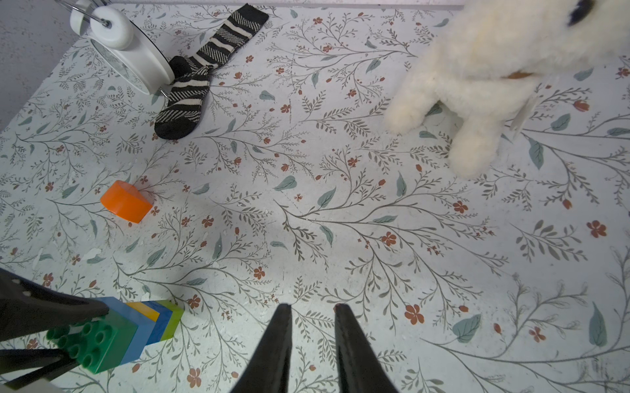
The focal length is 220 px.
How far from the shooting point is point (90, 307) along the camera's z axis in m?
0.183

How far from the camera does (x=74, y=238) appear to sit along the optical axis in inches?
13.58

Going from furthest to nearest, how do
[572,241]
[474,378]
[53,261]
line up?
[53,261], [572,241], [474,378]

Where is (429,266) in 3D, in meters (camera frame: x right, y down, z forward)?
(0.132, 0.078, 0.248)

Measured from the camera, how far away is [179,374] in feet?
0.828

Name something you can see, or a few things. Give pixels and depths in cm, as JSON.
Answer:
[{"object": "orange half-round lego", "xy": [126, 202], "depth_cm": 31.4}]

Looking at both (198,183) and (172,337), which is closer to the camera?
(172,337)

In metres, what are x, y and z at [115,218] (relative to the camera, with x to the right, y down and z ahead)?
(-0.308, 0.039, 0.345)

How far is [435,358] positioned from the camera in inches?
8.65

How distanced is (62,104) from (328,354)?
0.692m

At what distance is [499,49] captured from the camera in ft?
0.475

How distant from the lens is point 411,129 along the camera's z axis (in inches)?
12.14

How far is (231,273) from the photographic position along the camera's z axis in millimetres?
283

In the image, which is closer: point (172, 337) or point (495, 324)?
point (495, 324)

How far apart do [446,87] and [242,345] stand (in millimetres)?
344

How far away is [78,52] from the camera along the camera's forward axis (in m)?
0.538

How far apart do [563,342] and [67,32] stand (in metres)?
1.102

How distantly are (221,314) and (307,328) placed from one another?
4.22 inches
